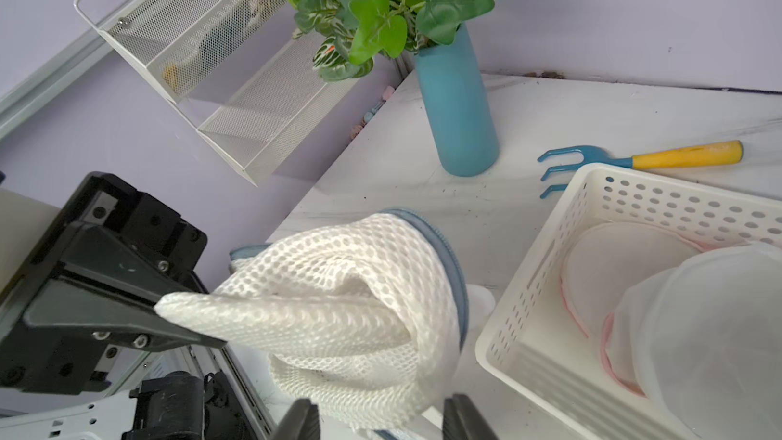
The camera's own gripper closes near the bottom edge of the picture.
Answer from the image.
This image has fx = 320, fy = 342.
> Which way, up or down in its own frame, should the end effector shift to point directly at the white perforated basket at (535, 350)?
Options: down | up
down
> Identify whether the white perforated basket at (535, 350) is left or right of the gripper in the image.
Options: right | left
right
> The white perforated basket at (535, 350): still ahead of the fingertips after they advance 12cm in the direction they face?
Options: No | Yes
Yes
